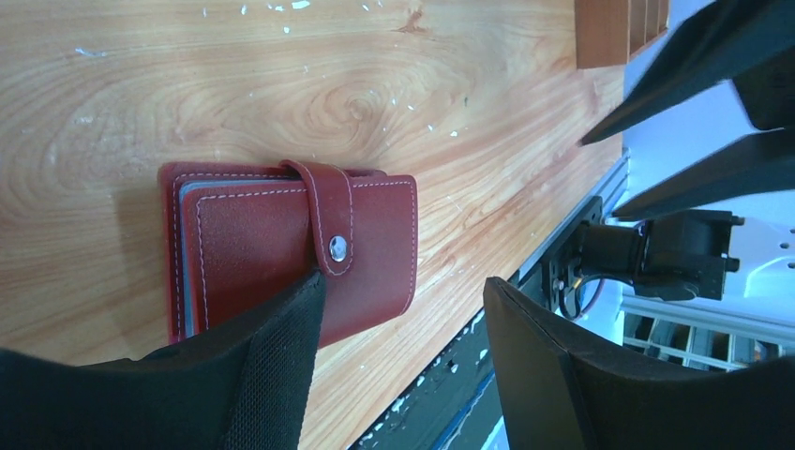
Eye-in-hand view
Would a 1.5 cm advance of the TCP along its approach vector fall short of the strap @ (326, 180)? Write 1 for yes and 0 for no.
1
Check whether the red cover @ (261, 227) lies right of the TCP. Write 1 for yes and 0 for no.
0
Looking at the image, does the strap sit to the right of the end effector? Write 1 for yes and 0 for no.
0
